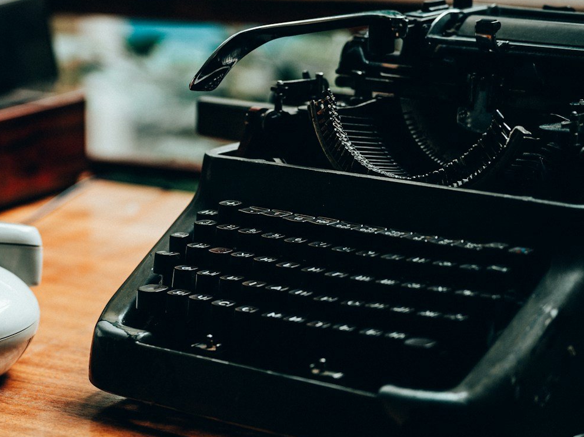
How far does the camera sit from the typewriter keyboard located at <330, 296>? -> 93.7 centimeters
